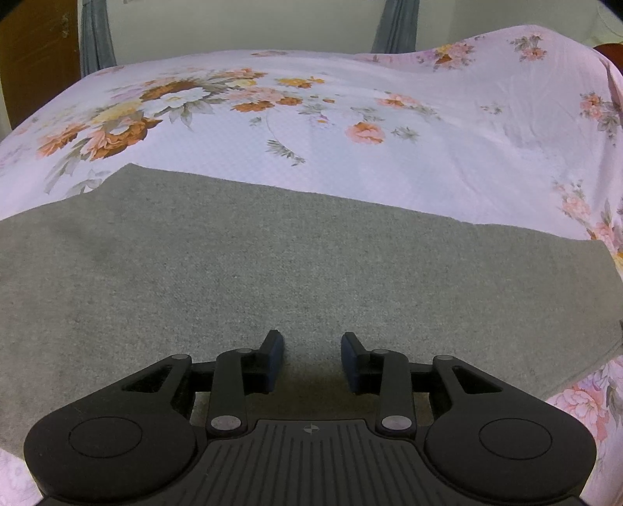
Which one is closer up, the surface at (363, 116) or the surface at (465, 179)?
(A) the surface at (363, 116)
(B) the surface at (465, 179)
B
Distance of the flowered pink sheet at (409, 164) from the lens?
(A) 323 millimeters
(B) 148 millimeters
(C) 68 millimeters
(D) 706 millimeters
A
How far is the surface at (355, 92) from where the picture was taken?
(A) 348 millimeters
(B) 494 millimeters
B
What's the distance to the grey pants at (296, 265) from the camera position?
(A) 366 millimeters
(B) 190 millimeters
B
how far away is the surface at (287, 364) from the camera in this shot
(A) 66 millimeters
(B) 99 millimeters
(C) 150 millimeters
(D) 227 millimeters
C
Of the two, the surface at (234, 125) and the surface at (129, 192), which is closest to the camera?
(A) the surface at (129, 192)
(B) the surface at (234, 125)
A
